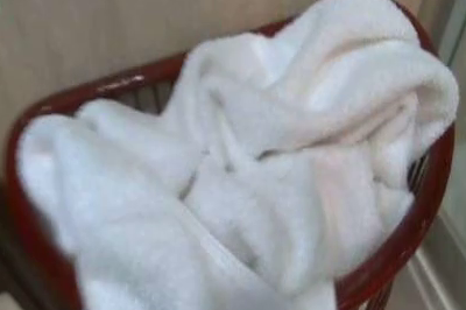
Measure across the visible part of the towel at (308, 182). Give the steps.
True span ≈ 30.1 cm
Opposite edges: (79, 287), (453, 117)
Apparent span = √((453 − 79)² + (287 − 117)²) = 411 px
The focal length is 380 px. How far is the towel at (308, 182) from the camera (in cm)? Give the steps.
Depth = focal length × true span ÷ apparent span = 380 × 30.1 ÷ 411 = 27.8 cm
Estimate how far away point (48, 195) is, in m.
0.307
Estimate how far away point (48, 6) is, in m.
0.324
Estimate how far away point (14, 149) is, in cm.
33.9
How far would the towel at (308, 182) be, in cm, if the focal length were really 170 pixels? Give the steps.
Depth = focal length × true span ÷ apparent span = 170 × 30.1 ÷ 411 = 12.5 cm
